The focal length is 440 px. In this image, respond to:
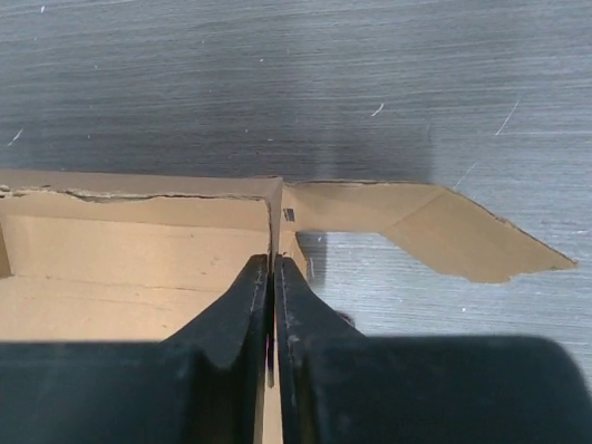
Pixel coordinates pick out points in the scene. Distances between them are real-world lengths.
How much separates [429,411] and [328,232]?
1.059 ft

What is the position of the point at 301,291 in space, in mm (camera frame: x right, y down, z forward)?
(1, 17, 108)

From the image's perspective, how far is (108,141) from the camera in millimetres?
387

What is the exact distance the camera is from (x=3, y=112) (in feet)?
1.328

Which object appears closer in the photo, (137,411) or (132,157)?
(137,411)

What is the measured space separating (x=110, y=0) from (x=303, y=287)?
369mm

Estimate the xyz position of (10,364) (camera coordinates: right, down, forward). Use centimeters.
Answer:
(-2.2, 1.1, 3.3)

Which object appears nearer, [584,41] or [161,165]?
[584,41]

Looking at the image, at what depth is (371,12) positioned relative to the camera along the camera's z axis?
0.328 m

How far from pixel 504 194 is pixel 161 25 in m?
0.309

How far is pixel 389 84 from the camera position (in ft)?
1.096

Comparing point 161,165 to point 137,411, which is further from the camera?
point 161,165

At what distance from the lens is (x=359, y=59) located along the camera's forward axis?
0.335 m

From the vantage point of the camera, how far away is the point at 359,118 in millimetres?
342

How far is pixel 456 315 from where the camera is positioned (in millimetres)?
352

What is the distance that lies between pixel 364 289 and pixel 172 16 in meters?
0.279

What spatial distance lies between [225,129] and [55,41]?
0.605ft

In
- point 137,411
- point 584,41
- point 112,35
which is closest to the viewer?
point 137,411

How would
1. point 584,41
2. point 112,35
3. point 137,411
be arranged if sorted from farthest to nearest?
1. point 112,35
2. point 584,41
3. point 137,411

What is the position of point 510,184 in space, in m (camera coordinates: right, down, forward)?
(0.158, -0.028, 0.329)

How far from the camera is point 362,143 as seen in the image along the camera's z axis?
1.130 ft

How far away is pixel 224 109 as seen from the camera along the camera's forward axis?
36.2cm

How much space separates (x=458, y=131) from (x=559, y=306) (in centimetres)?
15.1
